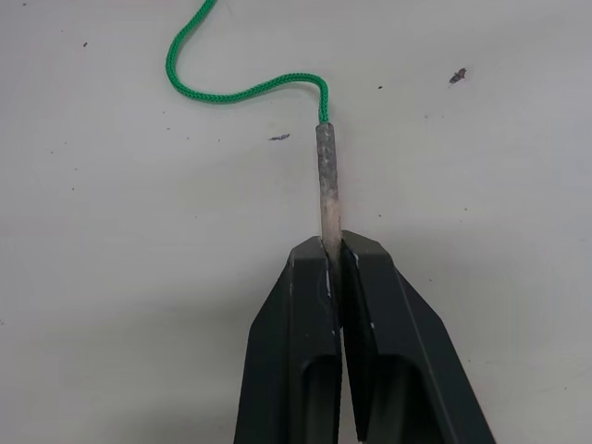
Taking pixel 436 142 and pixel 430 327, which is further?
pixel 436 142

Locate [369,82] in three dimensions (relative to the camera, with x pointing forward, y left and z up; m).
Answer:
(0.115, -0.023, 0.043)

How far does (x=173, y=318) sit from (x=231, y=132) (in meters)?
0.057

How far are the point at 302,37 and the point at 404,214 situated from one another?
2.67 inches

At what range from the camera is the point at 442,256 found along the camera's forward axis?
10.0cm

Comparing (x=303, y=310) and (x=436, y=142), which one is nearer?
(x=303, y=310)

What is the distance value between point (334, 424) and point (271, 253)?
4.8 centimetres

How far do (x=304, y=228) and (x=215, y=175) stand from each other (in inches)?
1.24

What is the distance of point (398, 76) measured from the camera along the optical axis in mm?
116

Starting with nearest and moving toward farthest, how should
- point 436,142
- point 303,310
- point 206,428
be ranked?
1. point 303,310
2. point 206,428
3. point 436,142

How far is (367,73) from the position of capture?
4.56 inches

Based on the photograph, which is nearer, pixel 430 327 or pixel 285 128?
pixel 430 327

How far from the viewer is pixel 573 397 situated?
91 mm

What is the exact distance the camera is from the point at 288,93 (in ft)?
0.375

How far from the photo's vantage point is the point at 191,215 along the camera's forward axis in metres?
0.106

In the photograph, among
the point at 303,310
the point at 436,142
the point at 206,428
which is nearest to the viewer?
the point at 303,310

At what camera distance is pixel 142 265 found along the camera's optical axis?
0.335ft

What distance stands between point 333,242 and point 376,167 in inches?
1.05

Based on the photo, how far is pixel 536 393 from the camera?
91 millimetres

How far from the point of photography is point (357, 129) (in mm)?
110

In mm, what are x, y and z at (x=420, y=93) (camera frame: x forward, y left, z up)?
(114, -39, 40)

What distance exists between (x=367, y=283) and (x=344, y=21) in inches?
3.69

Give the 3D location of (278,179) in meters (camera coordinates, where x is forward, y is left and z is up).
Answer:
(0.107, 0.005, 0.011)
